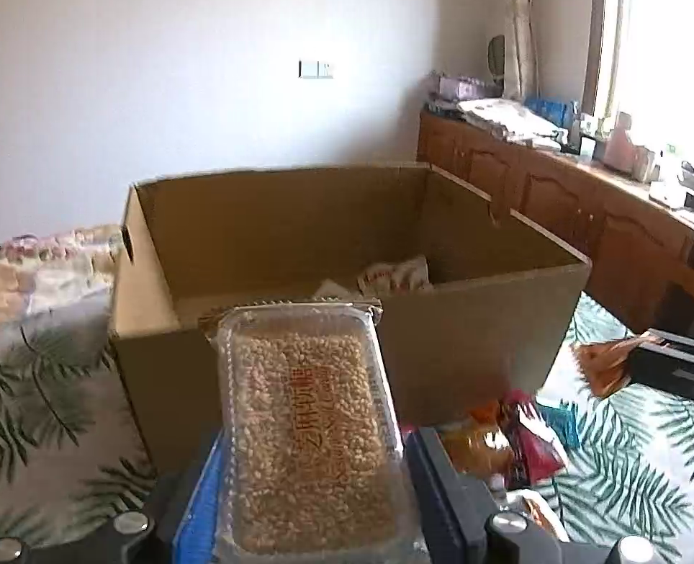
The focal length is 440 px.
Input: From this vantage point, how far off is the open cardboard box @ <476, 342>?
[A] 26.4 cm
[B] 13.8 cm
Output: [A] 26.4 cm
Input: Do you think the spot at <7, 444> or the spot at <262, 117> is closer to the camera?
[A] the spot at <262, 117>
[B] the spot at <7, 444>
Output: [B] the spot at <7, 444>
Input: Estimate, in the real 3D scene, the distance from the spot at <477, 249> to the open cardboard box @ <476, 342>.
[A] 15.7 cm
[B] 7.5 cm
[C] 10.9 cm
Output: [A] 15.7 cm
